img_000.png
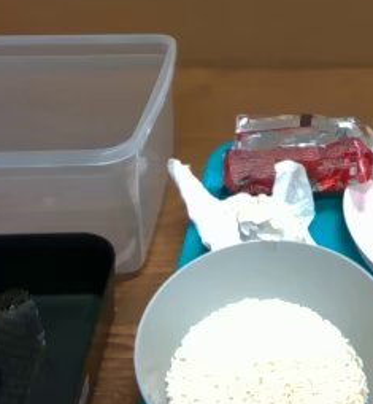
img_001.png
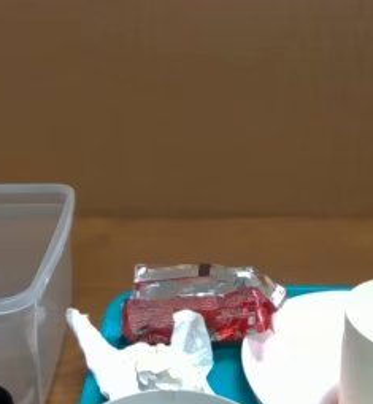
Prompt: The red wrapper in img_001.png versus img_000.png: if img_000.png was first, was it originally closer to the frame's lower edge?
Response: no

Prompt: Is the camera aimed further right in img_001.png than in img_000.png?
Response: yes

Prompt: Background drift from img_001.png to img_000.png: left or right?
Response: right

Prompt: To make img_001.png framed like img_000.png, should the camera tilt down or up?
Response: down

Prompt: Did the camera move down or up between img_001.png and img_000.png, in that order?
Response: down

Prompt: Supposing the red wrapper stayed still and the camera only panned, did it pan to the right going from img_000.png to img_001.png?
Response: yes

